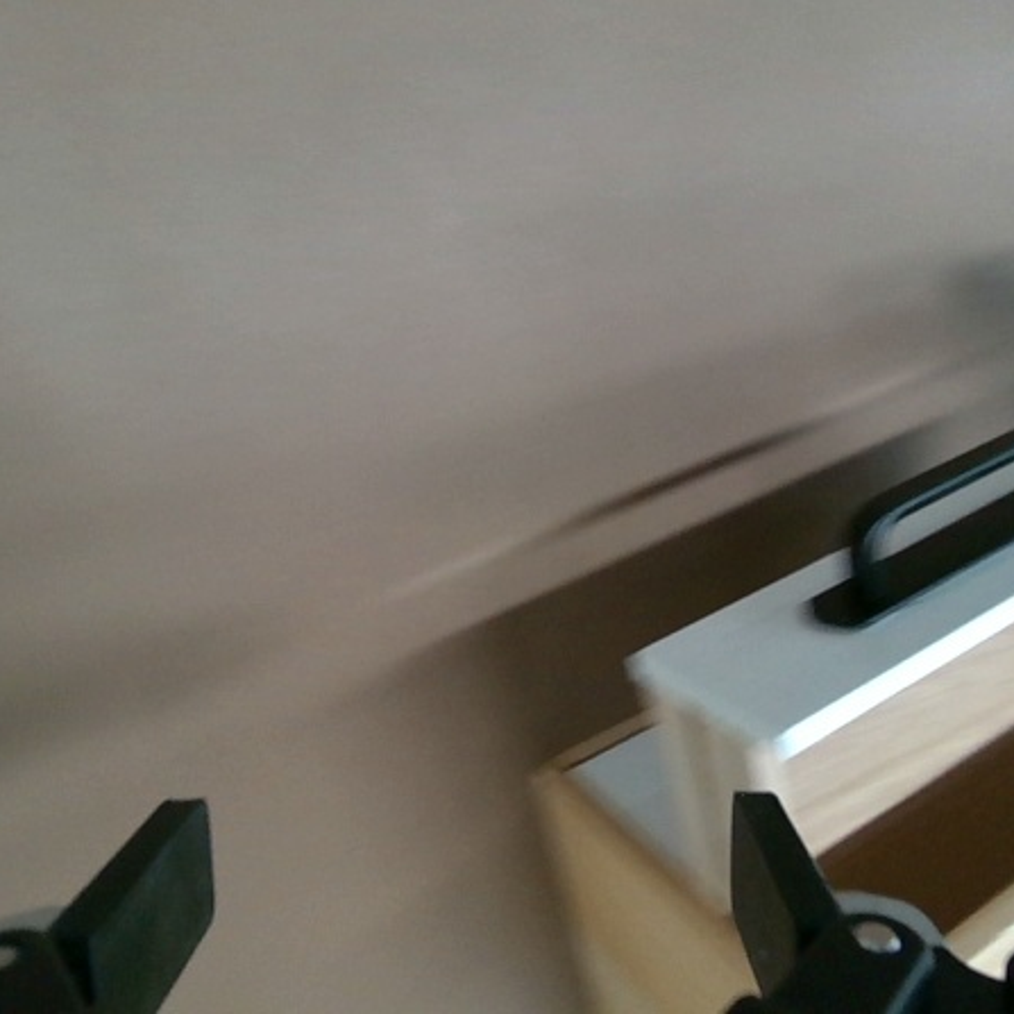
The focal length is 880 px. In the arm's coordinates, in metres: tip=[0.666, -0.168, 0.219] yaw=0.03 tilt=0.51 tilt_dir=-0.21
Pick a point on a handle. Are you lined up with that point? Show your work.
Handle: at (1001, 452)
Going straight down, the gripper lands at: (242, 537)
Gap right in the picture ≈ 0.263 m
Gap up in the picture ≈ 0.031 m
Picture right, in the arm's axes = (cos(yaw), sin(yaw)) = (cos(0.03), sin(0.03)) = (1.000, 0.030)
Picture up, in the arm's axes = (-sin(yaw), cos(yaw)) = (-0.030, 1.000)
Move = gap right * picture right + gap up * picture up = 0.263 * (1.000, 0.030) + 0.031 * (-0.030, 1.000) = (0.262, 0.039) m
New position = tip + move = (0.666, -0.168) + (0.262, 0.039) = (0.928, -0.129) m
Length of the move = sqrt(0.262^2 + 0.039^2) = 0.265 m
Lined up (within 0.02 m)? 0.265 >= 0.02, so no
